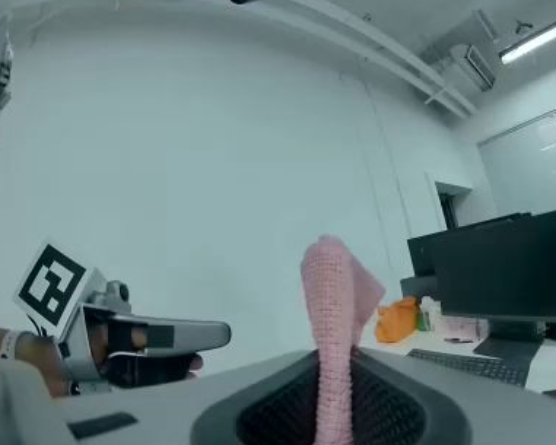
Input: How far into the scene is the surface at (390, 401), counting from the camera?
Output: 5.5 cm
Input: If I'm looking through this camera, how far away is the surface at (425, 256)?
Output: 98.8 cm
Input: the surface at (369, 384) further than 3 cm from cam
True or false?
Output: true
